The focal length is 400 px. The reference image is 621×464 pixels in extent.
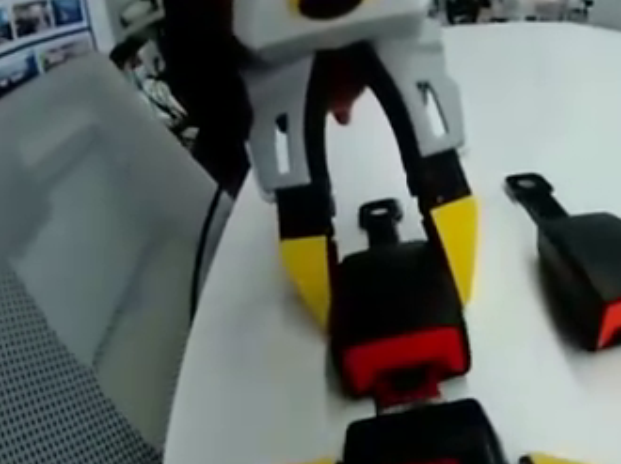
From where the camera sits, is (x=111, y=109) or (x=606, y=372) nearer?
(x=606, y=372)

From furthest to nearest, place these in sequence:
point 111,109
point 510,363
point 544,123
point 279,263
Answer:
1. point 544,123
2. point 111,109
3. point 279,263
4. point 510,363

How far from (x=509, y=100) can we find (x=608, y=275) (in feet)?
1.181

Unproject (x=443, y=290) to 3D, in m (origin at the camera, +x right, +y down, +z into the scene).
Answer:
(0.050, 0.022, 0.144)

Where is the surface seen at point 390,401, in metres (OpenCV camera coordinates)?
(0.027, 0.061, 0.132)

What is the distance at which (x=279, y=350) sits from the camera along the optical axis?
0.607 feet

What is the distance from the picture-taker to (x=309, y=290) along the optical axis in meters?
0.176

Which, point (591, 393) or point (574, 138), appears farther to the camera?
point (574, 138)

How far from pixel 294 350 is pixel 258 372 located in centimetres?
2.0

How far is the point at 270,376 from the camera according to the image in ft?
0.565

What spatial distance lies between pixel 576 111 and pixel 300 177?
35.2cm

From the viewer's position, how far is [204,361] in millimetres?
195

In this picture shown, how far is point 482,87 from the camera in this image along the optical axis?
1.595 feet

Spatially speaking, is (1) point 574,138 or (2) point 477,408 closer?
(2) point 477,408

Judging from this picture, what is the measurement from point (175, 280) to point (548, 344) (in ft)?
0.775

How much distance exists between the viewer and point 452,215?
0.165 meters

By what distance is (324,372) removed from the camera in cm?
16.4

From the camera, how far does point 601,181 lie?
22.5 centimetres

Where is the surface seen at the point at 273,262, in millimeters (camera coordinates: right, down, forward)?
(-24, 18, 252)

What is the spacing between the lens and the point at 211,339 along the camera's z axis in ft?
0.682

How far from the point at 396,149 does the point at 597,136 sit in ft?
0.624

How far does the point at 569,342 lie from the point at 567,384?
21 mm

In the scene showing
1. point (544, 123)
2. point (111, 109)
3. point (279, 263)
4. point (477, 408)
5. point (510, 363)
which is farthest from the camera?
point (544, 123)
